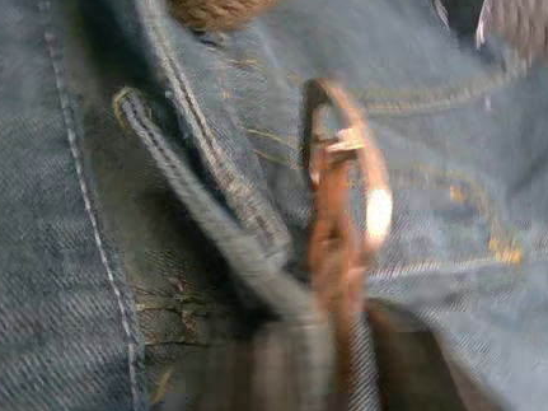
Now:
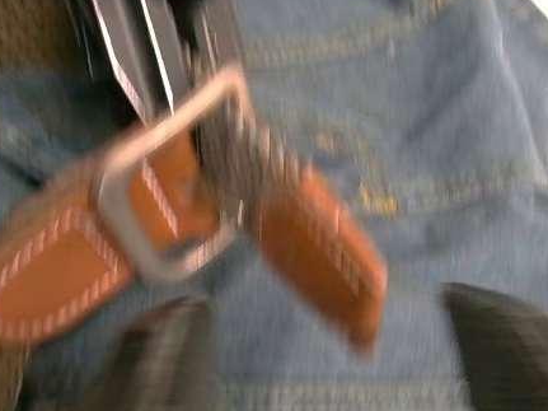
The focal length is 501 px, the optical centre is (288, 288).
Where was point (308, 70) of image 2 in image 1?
[422, 122]
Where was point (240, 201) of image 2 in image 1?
moved
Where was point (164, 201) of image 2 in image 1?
moved
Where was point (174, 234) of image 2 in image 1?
moved
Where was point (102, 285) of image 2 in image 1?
moved
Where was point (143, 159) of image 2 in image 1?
moved
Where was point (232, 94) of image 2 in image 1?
moved
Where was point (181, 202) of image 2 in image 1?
moved
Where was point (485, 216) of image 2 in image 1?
out of view
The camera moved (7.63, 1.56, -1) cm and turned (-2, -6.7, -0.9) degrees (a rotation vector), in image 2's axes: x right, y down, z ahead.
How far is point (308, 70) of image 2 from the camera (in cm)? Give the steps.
Match in image 1: (422, 122)
Lens distortion: small
Corrected for the turn = (422, 122) rotated by (2, 6.7, 0.9) degrees = (492, 98)
Disparity in x = 492 - 308 = 184 px
Pixels from centre = 492 - 288 = 204 px
Depth = (focal length * move right - pixels from centre * move ahead) / disparity = (501 * 7.63 - 204 * (-1)) / 184 = (3822.63 - (-204)) / 184 = 4026.63 / 184 = 21.9 cm
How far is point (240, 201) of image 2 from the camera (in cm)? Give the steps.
Match in image 1: it moved, so can't triangulate
Depth: about 10.5 cm
